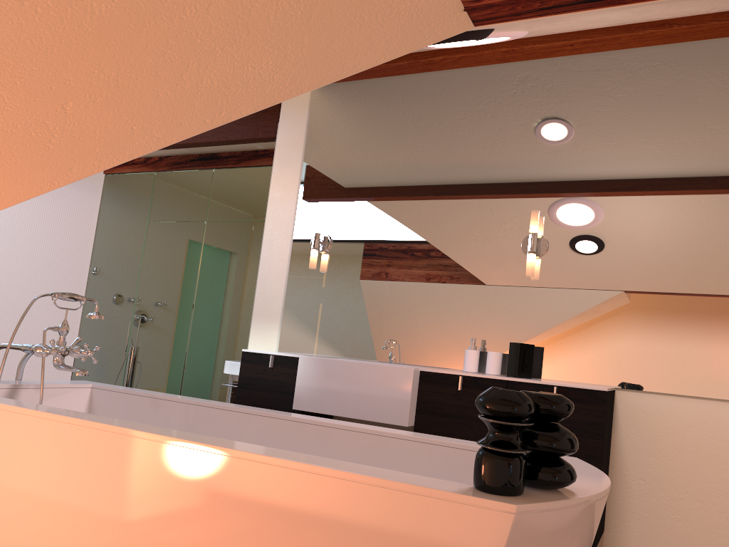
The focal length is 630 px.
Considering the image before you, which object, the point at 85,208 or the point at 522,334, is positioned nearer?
the point at 522,334

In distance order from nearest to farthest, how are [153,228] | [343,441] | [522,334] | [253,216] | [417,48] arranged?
[417,48] < [343,441] < [522,334] < [253,216] < [153,228]

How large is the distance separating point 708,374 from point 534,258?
914mm

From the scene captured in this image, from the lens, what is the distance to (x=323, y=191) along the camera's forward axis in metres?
3.77

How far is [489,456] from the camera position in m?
1.25

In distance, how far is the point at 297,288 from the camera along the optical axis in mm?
3743

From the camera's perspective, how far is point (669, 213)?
2.92m

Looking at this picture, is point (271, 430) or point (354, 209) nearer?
point (271, 430)

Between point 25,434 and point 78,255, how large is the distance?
4622mm

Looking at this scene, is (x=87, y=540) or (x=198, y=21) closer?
(x=198, y=21)

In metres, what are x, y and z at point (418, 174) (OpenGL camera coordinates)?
(0.30, 0.69, -3.52)

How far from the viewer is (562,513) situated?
1.26 meters

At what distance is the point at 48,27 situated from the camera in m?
0.89

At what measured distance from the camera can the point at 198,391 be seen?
5297 mm

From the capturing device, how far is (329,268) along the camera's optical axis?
12.0ft

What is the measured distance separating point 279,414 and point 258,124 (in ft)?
8.10

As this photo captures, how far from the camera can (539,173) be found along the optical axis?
3.22m

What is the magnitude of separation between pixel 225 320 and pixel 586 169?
322 cm

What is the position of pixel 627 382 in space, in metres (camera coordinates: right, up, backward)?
(1.21, -0.39, -2.89)

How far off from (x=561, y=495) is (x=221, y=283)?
4.39m

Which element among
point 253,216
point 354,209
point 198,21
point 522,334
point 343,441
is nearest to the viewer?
point 198,21

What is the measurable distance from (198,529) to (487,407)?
745 millimetres

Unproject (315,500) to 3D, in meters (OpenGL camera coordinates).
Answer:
(-0.10, -0.43, -1.35)
